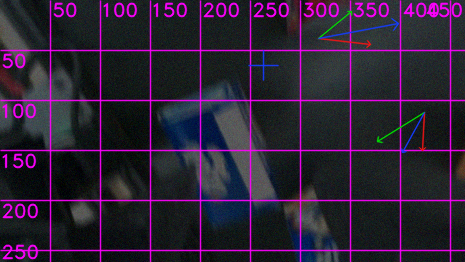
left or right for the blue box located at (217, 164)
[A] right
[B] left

B

